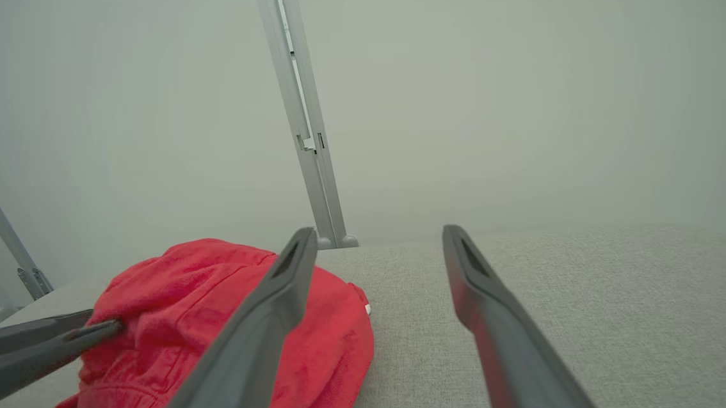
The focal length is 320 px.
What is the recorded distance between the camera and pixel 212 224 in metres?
0.84

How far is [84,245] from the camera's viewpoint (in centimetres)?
94.3

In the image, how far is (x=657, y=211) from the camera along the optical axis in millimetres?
650

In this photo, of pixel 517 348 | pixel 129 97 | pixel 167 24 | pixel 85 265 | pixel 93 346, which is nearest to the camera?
pixel 517 348

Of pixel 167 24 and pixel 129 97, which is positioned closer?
pixel 167 24

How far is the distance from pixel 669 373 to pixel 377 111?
59.2 centimetres

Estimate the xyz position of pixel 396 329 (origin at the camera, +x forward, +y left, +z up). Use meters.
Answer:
(0.296, -0.033, -0.119)

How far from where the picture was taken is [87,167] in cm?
83.9

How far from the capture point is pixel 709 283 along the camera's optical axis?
0.28m

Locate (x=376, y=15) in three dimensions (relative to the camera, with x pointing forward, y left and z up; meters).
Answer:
(0.609, -0.028, 0.364)

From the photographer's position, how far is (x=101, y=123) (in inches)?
30.88

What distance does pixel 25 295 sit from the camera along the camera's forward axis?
1035 mm

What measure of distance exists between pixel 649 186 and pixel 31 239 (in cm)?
168.5

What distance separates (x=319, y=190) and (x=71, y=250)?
83.9cm

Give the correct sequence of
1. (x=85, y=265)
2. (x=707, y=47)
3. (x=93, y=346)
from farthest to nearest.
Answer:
1. (x=85, y=265)
2. (x=707, y=47)
3. (x=93, y=346)

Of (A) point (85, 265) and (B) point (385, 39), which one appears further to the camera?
(A) point (85, 265)

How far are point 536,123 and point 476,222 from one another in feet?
0.80

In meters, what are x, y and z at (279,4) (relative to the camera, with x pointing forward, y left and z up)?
(0.632, 0.165, 0.397)

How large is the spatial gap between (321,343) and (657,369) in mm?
245

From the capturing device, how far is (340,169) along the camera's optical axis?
0.73 metres

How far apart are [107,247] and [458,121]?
3.409 feet

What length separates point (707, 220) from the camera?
0.64m

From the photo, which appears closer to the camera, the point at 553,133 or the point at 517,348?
the point at 517,348
